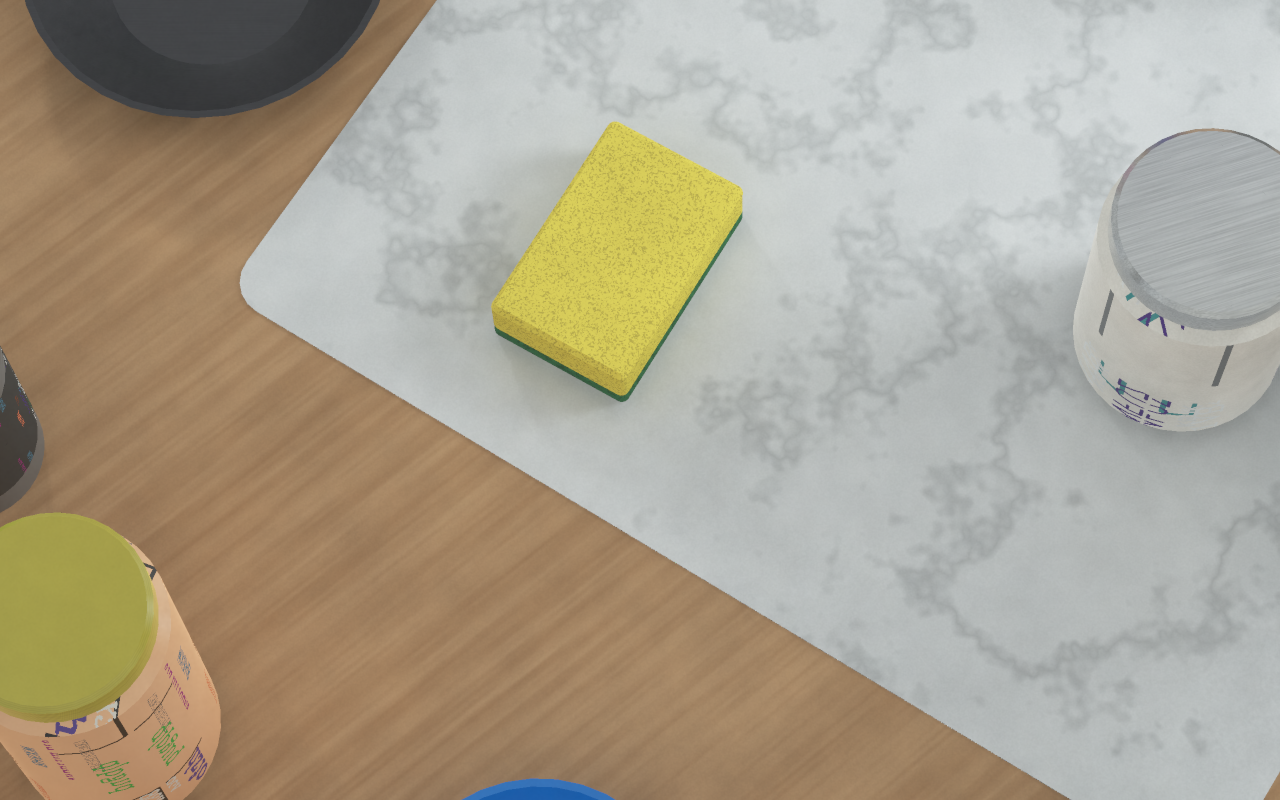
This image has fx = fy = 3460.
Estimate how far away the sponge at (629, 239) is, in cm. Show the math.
Real size ≈ 9.5 cm
Endpoints: (551, 363), (682, 156)
Size in the image = √((682 − 551)² + (363 − 156)²) = 245 px
Distance from the camera = focal length × real size / size in the image = 3460 × 9.5 / 245 = 134.2 cm
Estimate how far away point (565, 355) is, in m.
1.318
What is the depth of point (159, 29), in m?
1.389
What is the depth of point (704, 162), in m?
1.367
